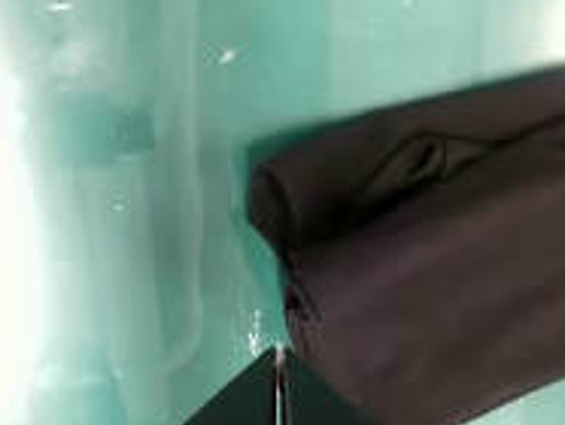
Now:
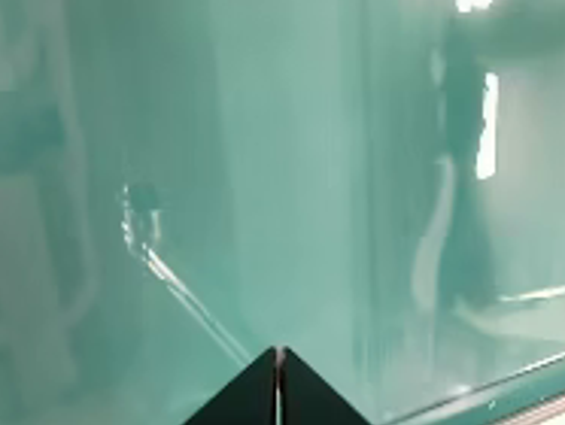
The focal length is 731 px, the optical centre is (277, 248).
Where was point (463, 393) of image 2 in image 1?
out of view
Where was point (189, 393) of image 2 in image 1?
out of view
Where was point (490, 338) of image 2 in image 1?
out of view
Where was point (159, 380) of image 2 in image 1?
out of view
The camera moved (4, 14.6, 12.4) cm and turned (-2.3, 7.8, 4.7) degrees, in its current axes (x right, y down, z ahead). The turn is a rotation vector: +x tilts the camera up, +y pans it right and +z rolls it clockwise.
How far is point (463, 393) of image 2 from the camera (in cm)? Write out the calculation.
In image 1: out of view, so can't triangulate
Depth: about 46.1 cm
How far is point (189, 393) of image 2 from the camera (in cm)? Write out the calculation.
In image 1: out of view, so can't triangulate
Depth: about 37.4 cm
